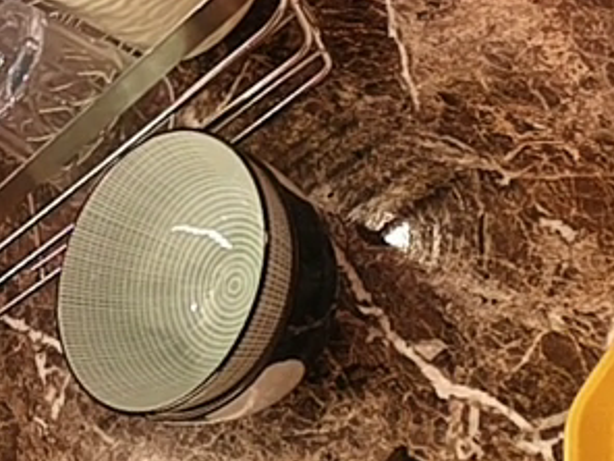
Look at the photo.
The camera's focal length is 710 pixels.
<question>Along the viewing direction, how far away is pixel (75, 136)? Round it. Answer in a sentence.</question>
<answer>Pixel (75, 136) is at a depth of 26cm.</answer>
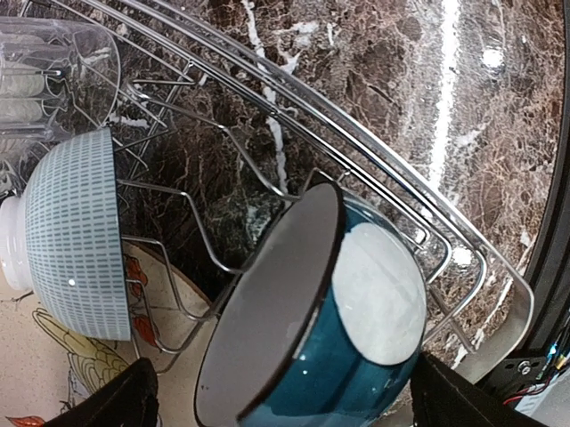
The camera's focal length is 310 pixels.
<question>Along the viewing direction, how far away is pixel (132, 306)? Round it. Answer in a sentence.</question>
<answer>Pixel (132, 306) is at a depth of 18cm.</answer>
